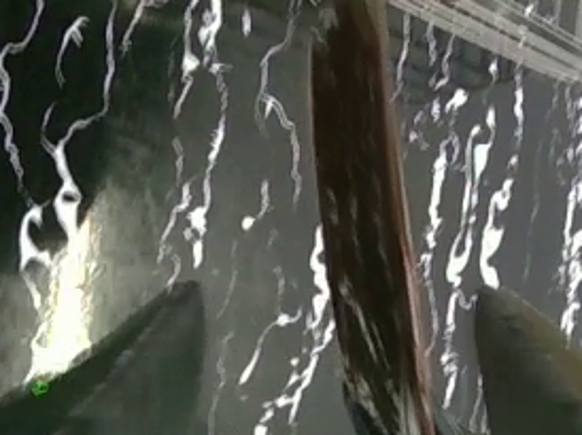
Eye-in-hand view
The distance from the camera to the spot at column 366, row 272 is 20 cm.
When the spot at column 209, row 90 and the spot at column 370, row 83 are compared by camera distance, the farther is the spot at column 209, row 90.
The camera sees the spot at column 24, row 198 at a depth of 32 cm.
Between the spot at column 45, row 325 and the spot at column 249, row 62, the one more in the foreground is the spot at column 45, row 325.
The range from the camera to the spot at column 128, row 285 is 36 cm.
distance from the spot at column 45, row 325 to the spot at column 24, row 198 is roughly 5 cm
